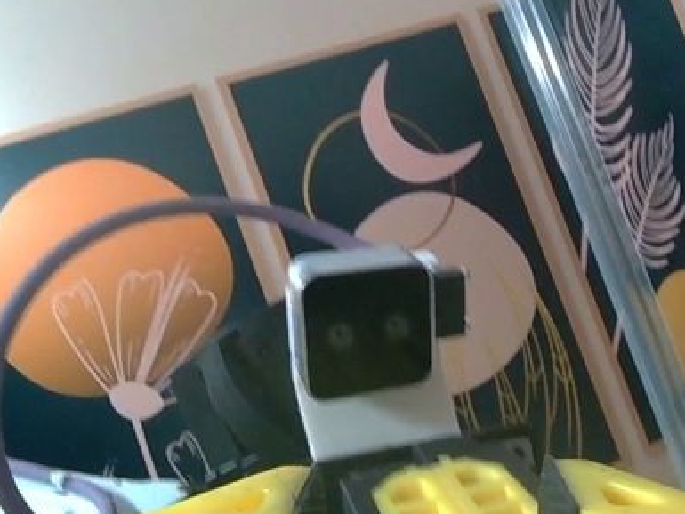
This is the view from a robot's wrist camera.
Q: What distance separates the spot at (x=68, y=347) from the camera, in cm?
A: The camera is 79.6 centimetres from the spot at (x=68, y=347).
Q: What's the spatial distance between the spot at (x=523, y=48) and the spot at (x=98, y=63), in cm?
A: I'd say 52.2 centimetres.
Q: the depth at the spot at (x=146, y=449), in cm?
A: Maybe 79.8 centimetres.
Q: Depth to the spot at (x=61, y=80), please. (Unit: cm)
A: 81.3 centimetres, roughly.
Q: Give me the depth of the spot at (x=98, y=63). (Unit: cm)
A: The spot at (x=98, y=63) sits about 82.1 centimetres away.
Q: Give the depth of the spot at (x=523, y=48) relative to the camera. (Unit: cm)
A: Looks like 89.9 centimetres.
